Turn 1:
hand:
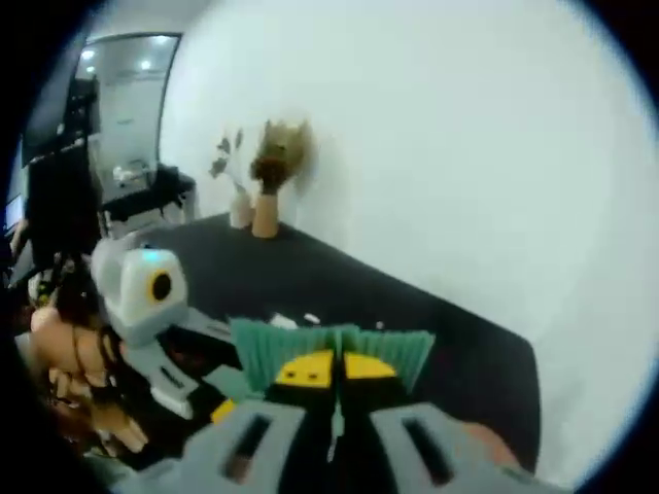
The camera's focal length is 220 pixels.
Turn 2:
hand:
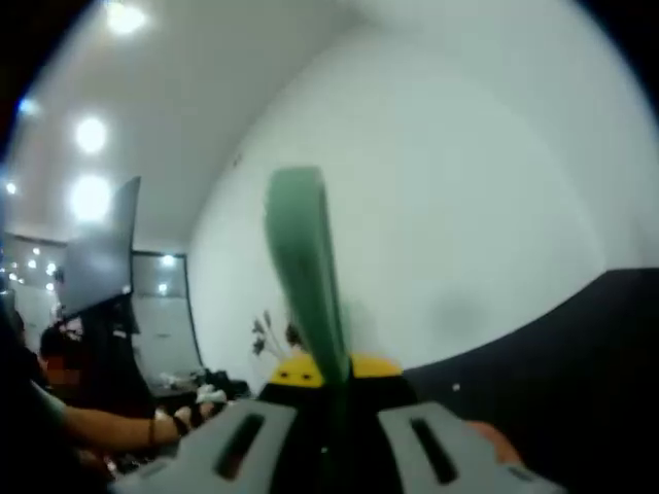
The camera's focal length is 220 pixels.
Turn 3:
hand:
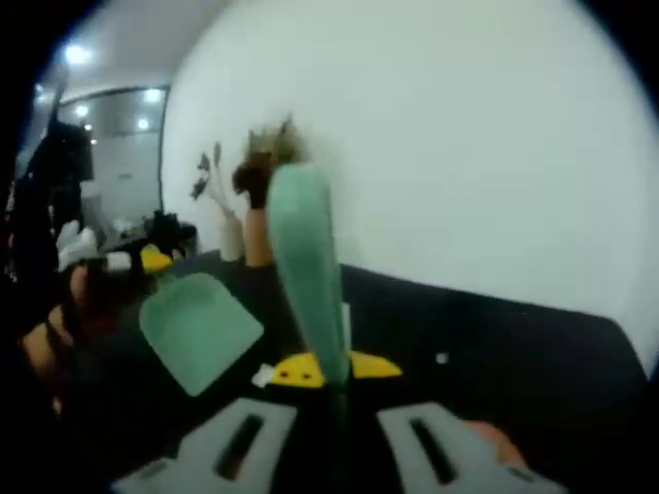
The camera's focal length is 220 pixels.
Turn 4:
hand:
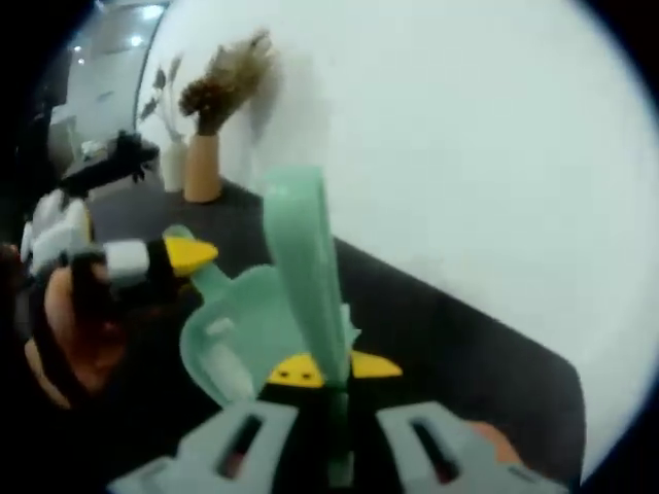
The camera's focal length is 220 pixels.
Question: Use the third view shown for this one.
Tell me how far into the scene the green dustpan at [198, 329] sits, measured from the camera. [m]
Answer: 0.212 m.

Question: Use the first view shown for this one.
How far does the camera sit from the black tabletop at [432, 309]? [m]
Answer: 0.510 m.

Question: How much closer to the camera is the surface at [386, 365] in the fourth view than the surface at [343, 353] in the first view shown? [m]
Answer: 0.021 m.

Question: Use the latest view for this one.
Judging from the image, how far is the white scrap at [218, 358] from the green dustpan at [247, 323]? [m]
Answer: 0.041 m.

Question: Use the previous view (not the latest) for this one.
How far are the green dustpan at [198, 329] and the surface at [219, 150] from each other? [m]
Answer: 0.454 m.

